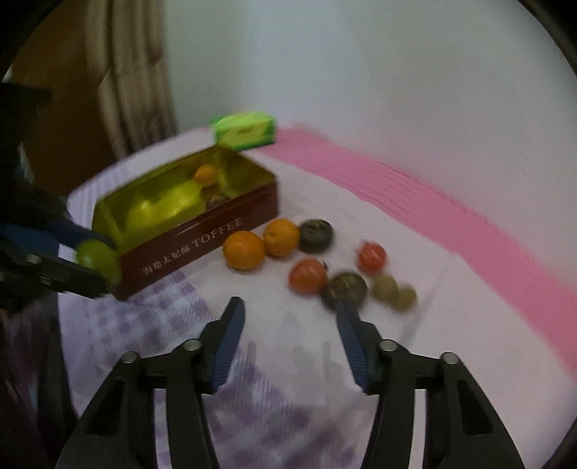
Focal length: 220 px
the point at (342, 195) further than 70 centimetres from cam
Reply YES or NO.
NO.
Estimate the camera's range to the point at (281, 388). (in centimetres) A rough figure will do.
14 centimetres.
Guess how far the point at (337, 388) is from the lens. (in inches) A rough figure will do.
6 inches.
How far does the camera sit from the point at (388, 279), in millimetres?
189 millimetres.
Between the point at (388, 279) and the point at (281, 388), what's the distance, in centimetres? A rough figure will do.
13 centimetres.
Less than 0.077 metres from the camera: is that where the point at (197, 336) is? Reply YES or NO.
NO.
